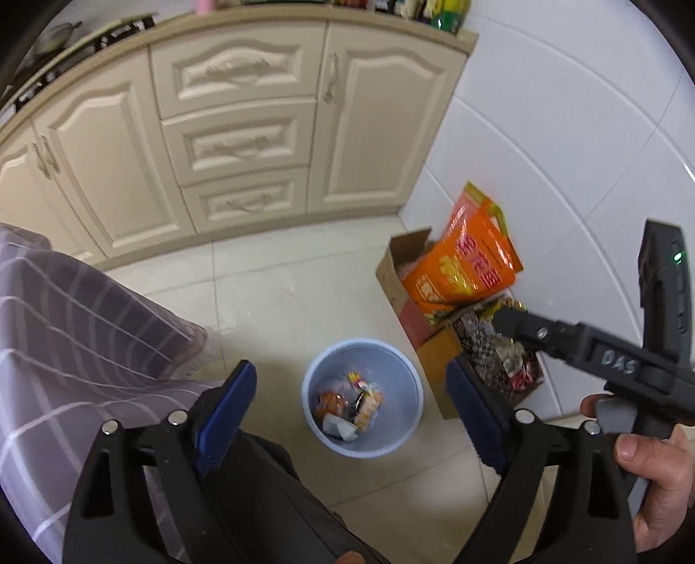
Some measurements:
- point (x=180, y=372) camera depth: 11.7 inches
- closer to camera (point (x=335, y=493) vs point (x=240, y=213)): point (x=335, y=493)
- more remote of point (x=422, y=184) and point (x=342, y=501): point (x=422, y=184)
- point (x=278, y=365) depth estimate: 29.5 inches
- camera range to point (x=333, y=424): 24.6 inches
